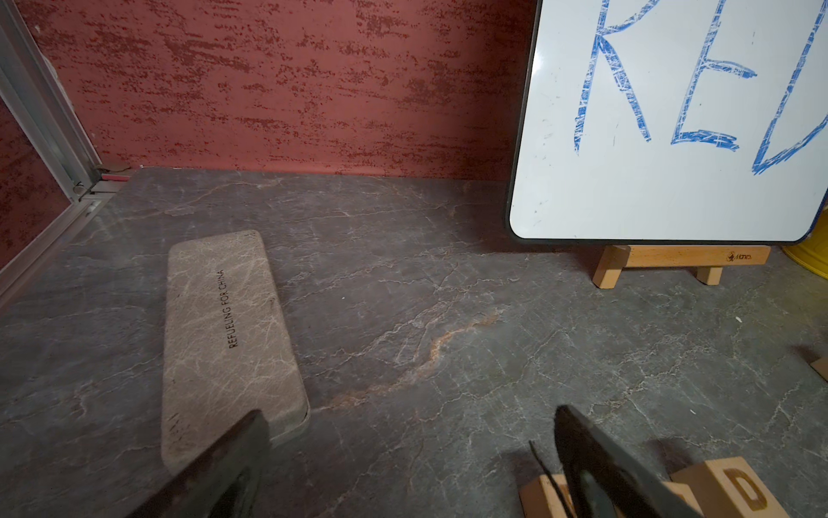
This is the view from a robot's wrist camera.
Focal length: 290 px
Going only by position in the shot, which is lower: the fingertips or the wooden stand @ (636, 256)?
The fingertips

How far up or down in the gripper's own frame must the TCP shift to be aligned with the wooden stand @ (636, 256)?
3.7 centimeters down

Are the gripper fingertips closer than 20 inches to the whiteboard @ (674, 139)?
Yes

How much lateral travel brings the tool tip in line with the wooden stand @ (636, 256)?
21.6 centimeters right

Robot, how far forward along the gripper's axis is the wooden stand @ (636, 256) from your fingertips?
Approx. 18.6 centimeters

